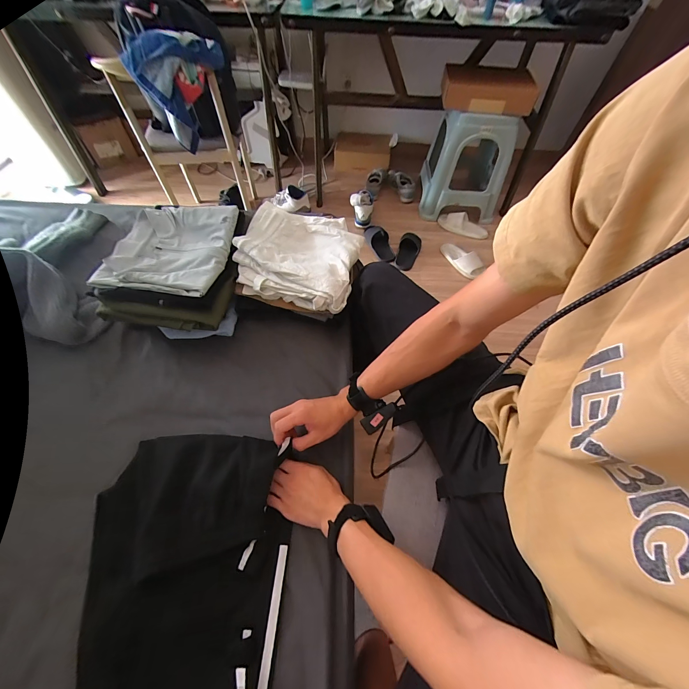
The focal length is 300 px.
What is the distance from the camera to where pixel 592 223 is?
24.8 centimetres

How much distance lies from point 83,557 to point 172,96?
4.305 ft

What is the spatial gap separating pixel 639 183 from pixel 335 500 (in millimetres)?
491

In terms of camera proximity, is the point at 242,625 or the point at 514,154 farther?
the point at 514,154

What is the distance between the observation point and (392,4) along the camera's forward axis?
1021 millimetres

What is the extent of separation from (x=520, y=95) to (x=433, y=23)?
1.465 feet

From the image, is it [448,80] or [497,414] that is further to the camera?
[448,80]

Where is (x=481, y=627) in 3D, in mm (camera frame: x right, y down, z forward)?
(119, 245, 261)

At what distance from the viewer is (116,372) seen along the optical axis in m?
0.635

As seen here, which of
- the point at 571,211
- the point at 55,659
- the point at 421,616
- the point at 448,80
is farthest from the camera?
the point at 448,80

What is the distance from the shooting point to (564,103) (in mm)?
1361

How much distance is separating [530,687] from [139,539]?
0.504 meters

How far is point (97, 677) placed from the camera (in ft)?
1.267

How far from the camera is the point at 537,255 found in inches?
11.62

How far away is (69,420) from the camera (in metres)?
0.571

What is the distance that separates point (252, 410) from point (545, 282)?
0.534 metres

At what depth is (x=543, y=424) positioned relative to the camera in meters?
0.306

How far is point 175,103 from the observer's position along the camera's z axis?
3.290 ft

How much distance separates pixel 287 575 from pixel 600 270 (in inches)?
22.12

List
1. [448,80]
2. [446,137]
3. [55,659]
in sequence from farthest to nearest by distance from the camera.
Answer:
[446,137] > [448,80] > [55,659]

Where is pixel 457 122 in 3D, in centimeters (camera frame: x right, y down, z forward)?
(47.7, -93.8, 127.1)

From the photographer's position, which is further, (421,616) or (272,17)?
(272,17)

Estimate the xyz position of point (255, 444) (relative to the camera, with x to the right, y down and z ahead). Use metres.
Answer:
(-0.157, 0.176, 0.528)
